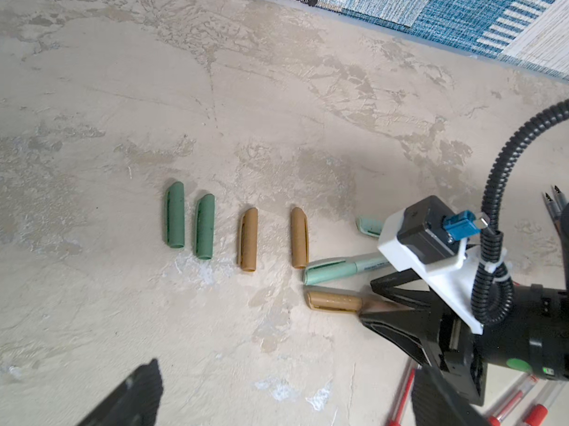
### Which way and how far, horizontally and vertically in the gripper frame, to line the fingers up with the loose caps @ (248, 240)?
left: 3.2 cm / down: 7.3 cm

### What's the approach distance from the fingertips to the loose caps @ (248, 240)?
about 19.0 cm

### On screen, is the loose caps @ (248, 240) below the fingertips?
no

